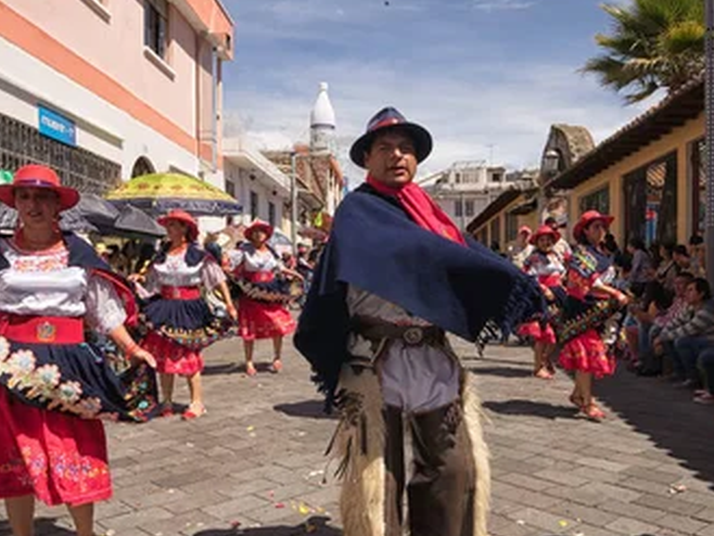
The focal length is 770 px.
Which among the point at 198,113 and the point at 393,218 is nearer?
the point at 393,218

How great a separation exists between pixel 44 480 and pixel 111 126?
1251 cm

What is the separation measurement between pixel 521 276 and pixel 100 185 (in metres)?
13.5

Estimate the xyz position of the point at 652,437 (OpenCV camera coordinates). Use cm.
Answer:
(245, 140, 613)

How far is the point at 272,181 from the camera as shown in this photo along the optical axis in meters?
32.0

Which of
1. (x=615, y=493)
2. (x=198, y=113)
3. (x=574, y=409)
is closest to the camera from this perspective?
(x=615, y=493)

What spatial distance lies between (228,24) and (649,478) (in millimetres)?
21029

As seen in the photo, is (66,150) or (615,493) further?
(66,150)

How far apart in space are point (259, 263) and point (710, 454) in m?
5.82

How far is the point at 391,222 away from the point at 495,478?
107 inches

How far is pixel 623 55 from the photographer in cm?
1561

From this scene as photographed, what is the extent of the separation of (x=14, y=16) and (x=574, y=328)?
30.4ft

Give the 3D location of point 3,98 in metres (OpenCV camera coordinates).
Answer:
(-4.75, -2.29, 11.06)

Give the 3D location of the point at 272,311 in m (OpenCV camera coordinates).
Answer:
(-1.03, 0.55, 9.79)

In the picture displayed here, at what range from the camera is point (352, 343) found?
3218 mm

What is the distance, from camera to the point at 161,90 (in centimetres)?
1846

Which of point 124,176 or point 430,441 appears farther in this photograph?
point 124,176

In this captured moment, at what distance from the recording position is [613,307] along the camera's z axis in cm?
673

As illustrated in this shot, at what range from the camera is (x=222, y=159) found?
2431 centimetres

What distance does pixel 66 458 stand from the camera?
3.62 meters

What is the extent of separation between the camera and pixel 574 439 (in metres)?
6.07

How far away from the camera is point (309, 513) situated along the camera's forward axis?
4.46 m

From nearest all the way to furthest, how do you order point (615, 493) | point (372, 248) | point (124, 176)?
point (372, 248)
point (615, 493)
point (124, 176)
